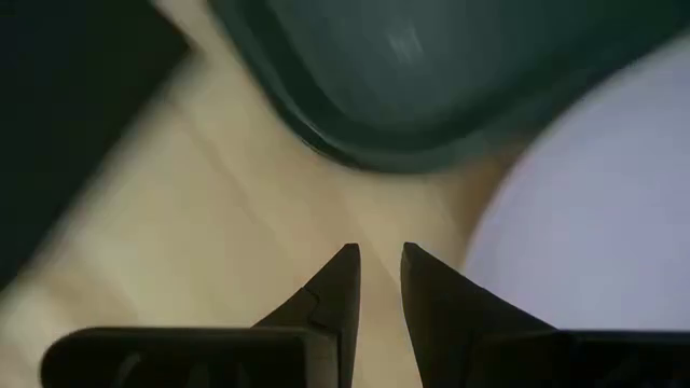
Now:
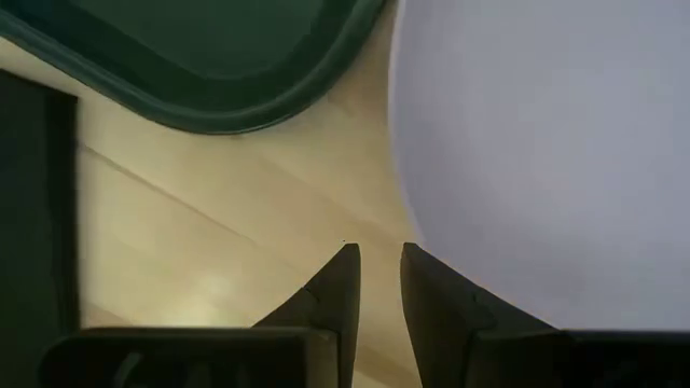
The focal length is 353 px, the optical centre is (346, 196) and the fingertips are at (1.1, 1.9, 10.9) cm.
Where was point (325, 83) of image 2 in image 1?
[436, 165]
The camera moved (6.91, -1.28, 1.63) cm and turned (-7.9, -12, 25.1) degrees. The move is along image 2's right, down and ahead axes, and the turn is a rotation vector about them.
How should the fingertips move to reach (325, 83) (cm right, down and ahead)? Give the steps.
Match in image 1: (436, 165)
Lens distortion: small
Corrected for the turn = (436, 165) rotated by (7.9, 12, -25.1) degrees = (486, 56)
Shift in x = 486 - 325 = 161 px
Pixels from centre = 486 - 346 = 140 px
Depth = (focal length * move right - pixels from centre * move ahead) / shift = (353 * 6.91 - 140 * 1.63) / 161 = (2439.23 - 228.2) / 161 = 2211.03 / 161 = 13.7 cm
Right of the camera = (x - centre x) * depth / focal length = (325 - 346) * 13.7 / 353 = -0.8 cm
Down from the camera = (y - centre y) * depth / focal length = (83 - 196) * 13.7 / 353 = -4.4 cm
From the fingertips = (right, down, depth) - fingertips = (-0.8, -4.4, 13.7) - (1.1, 1.9, 10.9) = (-1.9, -6.3, 2.8) cm
Between the fingers? no
